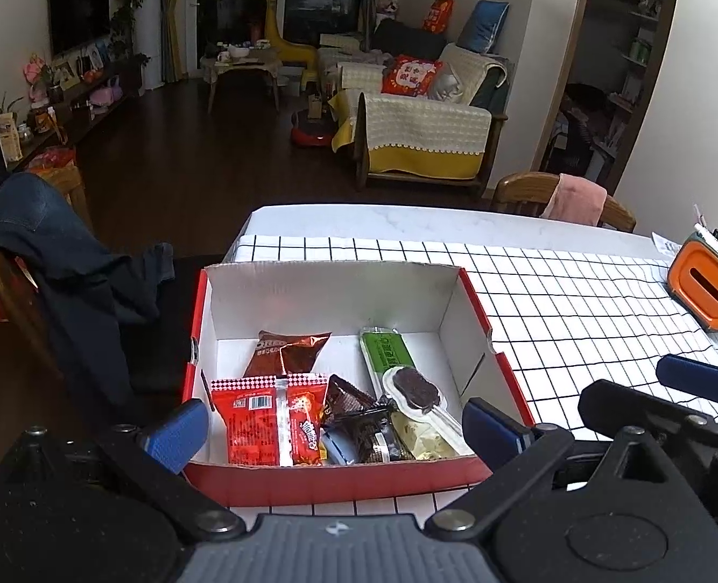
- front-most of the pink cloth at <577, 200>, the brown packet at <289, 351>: the brown packet
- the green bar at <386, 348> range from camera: 43.6 cm
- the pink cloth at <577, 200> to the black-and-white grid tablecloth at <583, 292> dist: 42.7 cm
